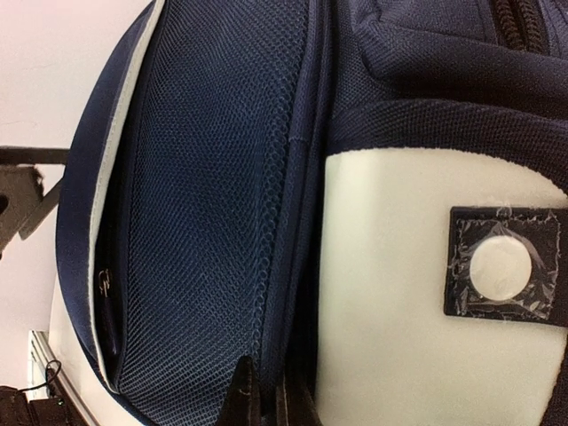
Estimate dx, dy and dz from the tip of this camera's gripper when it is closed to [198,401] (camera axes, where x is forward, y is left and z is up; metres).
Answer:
(0.005, 0.032, -0.020)

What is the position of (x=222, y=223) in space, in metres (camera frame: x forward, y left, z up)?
(0.093, 0.017, -0.003)

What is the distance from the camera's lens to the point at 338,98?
0.262 ft

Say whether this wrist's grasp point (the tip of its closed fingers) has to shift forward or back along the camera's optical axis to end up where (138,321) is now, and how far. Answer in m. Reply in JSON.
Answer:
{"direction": "forward", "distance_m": 0.022}

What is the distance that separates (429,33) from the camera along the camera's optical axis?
62 millimetres

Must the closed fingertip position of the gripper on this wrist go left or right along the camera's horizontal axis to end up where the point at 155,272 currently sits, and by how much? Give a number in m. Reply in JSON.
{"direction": "left", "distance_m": 0.050}

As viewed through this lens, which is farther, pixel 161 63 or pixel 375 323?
pixel 161 63

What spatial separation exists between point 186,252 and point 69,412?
0.50 m

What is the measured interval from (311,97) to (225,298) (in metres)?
0.06

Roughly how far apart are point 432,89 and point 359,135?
0.02 metres

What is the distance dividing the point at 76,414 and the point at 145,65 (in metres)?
0.51

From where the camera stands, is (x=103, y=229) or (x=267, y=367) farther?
(x=103, y=229)

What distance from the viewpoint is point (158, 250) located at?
0.11 metres

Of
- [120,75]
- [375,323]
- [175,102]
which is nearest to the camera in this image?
[375,323]

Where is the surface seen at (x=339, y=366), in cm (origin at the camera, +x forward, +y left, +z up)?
(7.0, -1.6, -3.8)

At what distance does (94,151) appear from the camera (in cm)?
14.0

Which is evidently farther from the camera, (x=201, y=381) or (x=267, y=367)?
(x=201, y=381)

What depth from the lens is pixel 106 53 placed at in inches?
18.83

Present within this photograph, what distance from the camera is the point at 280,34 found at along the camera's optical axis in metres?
0.09

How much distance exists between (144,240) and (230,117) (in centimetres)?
6.1

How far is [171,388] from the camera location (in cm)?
10.5

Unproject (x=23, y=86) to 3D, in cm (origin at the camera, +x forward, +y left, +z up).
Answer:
(36.7, 43.7, 21.9)

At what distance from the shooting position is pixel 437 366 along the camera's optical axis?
57 mm

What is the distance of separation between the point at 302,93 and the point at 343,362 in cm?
7.2

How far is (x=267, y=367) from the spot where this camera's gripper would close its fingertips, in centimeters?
2.2

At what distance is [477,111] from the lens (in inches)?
2.14

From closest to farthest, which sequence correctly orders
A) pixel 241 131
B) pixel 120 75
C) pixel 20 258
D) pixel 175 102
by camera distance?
pixel 241 131 < pixel 175 102 < pixel 120 75 < pixel 20 258
